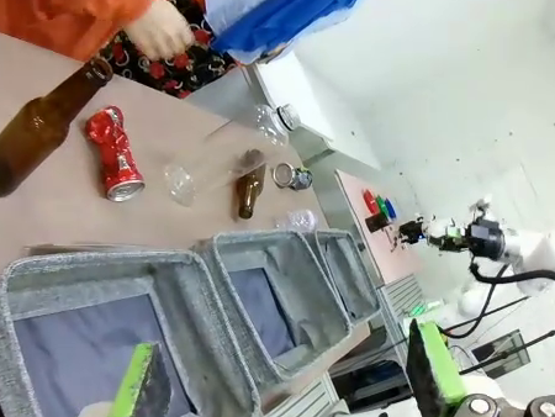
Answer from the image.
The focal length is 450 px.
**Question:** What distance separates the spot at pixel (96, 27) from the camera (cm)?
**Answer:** About 65.5 centimetres

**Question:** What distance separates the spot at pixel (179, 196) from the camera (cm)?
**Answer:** About 69.9 centimetres

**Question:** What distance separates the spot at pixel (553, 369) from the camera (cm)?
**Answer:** About 284.0 centimetres

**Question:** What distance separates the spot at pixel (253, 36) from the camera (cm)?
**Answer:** About 121.1 centimetres

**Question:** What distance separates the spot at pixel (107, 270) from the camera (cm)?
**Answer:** About 46.7 centimetres

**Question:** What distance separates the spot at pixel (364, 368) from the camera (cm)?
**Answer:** About 224.7 centimetres

